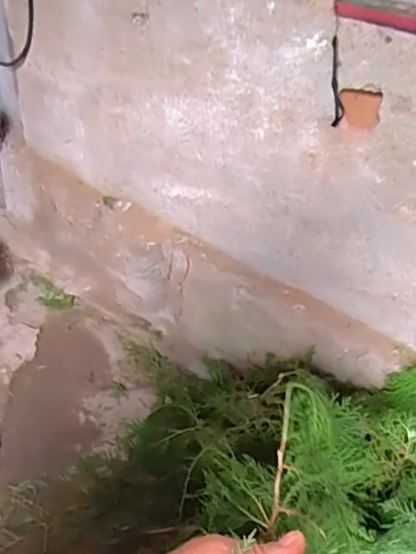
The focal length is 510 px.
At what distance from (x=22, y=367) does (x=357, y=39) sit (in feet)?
2.720

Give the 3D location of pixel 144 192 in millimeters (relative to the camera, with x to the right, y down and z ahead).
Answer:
(-127, -170, 1045)

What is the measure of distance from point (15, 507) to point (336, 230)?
26.45 inches

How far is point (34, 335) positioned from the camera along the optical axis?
43.15 inches

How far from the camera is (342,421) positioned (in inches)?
25.41

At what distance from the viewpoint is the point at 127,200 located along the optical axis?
107.3 centimetres

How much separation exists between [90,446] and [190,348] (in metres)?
0.271

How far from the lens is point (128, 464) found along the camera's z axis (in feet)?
2.817

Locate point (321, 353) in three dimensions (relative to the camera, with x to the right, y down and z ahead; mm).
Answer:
(190, 129, 855)

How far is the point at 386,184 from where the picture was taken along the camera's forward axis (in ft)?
2.339

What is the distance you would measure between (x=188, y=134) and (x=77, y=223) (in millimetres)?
389

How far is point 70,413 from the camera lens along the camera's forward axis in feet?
3.115

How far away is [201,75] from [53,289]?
25.83 inches

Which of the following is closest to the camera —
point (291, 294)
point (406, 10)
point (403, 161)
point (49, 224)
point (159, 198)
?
point (406, 10)

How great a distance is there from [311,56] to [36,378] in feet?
2.505

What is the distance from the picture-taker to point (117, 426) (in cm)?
93.0

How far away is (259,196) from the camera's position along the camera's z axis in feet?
2.847

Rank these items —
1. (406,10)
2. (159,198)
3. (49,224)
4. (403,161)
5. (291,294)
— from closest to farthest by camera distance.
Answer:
(406,10) < (403,161) < (291,294) < (159,198) < (49,224)

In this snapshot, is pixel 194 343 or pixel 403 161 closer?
pixel 403 161

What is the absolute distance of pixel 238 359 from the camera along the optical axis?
38.34 inches

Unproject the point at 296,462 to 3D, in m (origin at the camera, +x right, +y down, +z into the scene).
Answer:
(0.064, 0.135, 0.368)

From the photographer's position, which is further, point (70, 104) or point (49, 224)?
point (49, 224)

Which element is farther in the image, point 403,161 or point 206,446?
point 206,446
